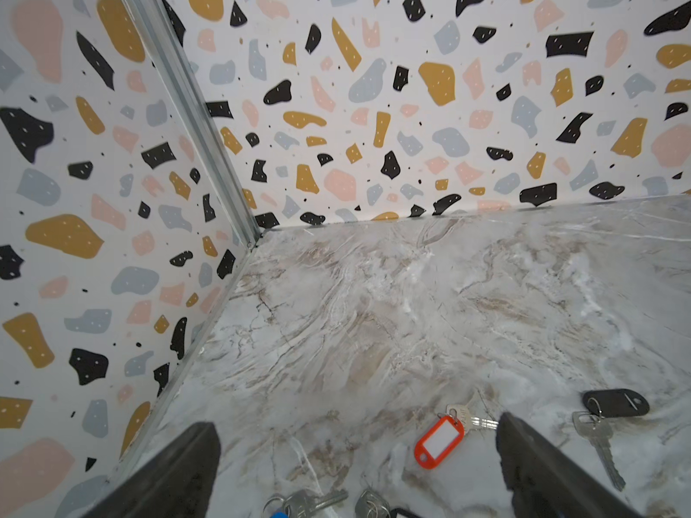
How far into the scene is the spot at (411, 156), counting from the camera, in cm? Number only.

47.3

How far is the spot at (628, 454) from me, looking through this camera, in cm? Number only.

20.7

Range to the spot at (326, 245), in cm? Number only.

49.3

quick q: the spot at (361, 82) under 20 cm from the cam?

no

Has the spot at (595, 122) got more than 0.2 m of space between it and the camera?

yes

